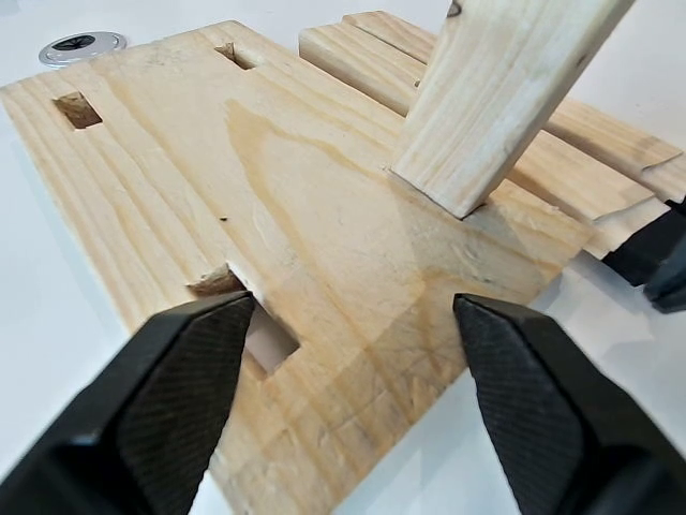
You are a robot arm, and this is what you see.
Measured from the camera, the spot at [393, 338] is 0.088 metres away.
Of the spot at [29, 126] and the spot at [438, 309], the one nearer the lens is the spot at [438, 309].
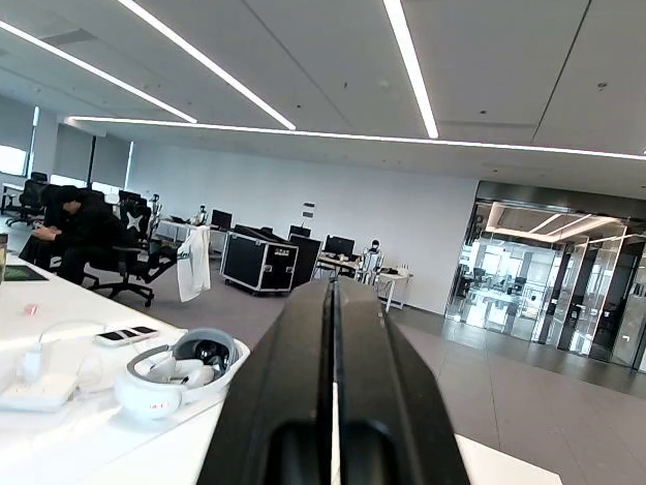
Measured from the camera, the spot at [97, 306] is 1.063 metres away.
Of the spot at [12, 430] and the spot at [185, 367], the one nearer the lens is the spot at [12, 430].
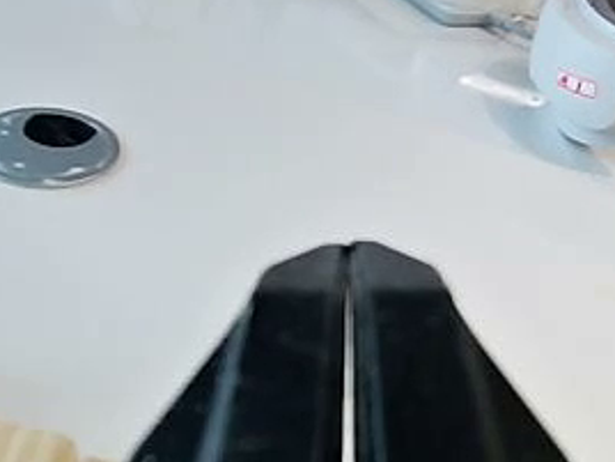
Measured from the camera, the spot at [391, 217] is 0.313 metres away.
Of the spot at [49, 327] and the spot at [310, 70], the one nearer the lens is the spot at [49, 327].
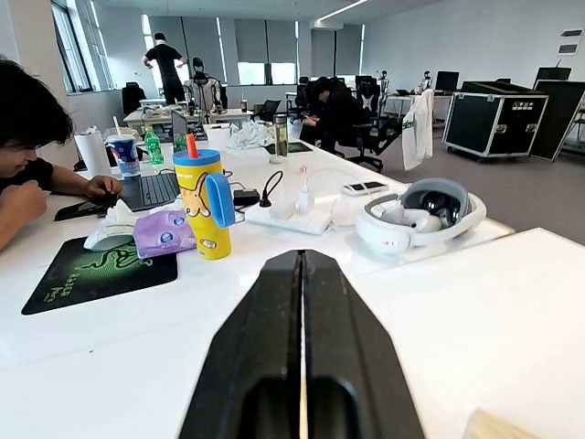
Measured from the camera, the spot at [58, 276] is 0.542 metres away.
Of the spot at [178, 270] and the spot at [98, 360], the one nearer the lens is the spot at [98, 360].
